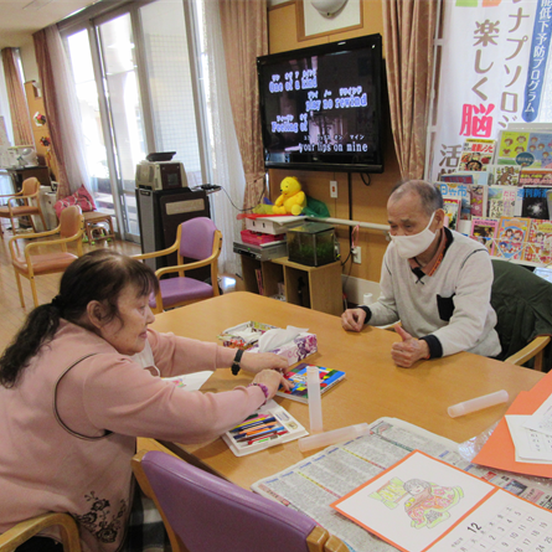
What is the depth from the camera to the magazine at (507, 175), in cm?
249.6
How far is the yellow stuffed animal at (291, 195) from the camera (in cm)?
412.9
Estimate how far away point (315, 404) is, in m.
1.178
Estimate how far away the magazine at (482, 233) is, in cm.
253.4
